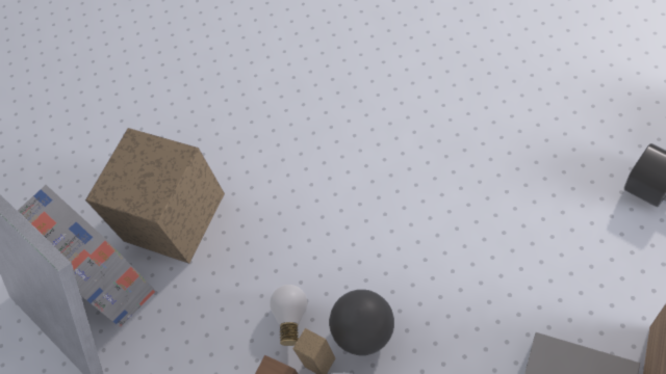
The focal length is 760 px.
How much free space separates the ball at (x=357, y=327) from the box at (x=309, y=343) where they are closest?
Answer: Approx. 7 mm
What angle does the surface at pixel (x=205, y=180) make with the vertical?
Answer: Approx. 0 degrees
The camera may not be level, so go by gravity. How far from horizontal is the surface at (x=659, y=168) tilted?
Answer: Approx. 1 degree
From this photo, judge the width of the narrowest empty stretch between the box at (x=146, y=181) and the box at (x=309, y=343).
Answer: Approx. 154 mm
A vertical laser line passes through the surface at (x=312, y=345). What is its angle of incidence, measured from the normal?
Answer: Approx. 1 degree
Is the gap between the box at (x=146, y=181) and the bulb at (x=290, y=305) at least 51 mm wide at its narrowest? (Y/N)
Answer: Y
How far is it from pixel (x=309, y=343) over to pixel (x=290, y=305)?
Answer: Approx. 56 mm
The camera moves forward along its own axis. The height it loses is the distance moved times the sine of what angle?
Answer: Approx. 60 degrees
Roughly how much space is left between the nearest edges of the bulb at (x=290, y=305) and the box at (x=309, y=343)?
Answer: Approx. 12 mm
